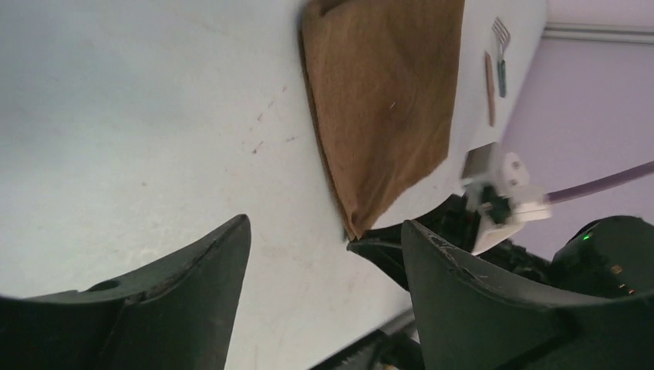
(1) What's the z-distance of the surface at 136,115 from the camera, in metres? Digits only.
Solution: 0.157
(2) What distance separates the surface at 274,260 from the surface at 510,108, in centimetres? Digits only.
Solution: 74.6
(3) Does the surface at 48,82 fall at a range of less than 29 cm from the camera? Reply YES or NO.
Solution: YES
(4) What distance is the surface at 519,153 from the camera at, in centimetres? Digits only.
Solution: 83.1
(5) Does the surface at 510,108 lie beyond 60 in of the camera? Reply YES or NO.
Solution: NO
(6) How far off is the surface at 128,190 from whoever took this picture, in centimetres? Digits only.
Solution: 16.5
